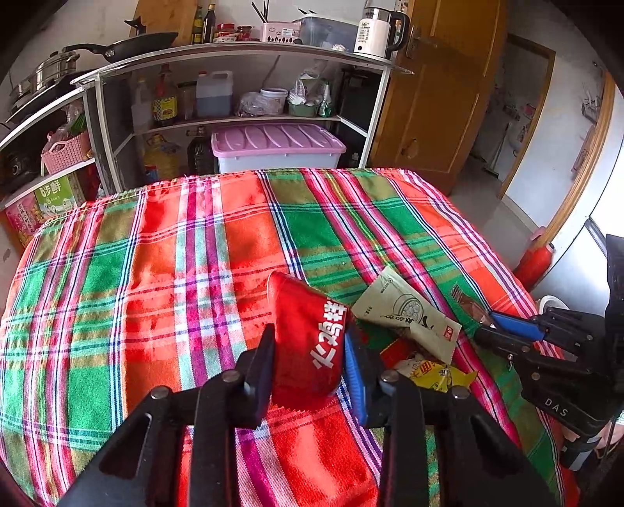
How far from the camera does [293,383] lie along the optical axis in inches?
3.64

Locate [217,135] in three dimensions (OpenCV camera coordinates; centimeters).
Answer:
(-37.9, -55.6, 83.9)

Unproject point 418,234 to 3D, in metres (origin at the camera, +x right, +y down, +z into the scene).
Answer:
(0.115, -0.036, 0.232)

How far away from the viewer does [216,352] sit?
0.12 m

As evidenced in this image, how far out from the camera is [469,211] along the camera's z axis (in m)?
1.45

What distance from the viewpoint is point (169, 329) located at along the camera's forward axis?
12.8 cm

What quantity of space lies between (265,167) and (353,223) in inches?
28.59

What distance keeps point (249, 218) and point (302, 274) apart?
2.75 inches

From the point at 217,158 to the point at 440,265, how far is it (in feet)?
3.08

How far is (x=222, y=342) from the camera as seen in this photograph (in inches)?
5.11

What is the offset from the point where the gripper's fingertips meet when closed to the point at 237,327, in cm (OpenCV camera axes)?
(-4.2, 0.1, 0.6)

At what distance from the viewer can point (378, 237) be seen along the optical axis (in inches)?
8.56

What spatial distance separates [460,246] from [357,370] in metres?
0.22

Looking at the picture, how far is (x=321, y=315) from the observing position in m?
0.12

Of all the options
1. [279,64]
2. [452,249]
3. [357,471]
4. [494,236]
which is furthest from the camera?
[494,236]

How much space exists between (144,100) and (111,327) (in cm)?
101.3

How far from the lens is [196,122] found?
2.601 ft

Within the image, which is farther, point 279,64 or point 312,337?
point 279,64

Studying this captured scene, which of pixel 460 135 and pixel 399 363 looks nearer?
pixel 399 363

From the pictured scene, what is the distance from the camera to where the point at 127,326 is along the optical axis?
12.1 cm

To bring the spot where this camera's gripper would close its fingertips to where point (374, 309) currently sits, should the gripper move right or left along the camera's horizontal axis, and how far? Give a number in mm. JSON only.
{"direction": "right", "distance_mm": 44}

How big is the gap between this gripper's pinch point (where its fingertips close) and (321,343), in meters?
0.02

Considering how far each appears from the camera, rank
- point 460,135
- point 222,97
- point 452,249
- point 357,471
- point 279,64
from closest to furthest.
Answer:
point 357,471 → point 452,249 → point 222,97 → point 279,64 → point 460,135

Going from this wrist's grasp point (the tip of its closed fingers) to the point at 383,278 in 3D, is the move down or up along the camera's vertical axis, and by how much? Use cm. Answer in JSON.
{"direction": "up", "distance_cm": 2.8}

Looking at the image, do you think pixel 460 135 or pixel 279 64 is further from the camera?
pixel 460 135

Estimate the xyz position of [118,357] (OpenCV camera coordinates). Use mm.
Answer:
(-118, 55, 107)

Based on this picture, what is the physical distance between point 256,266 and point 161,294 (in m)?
0.07
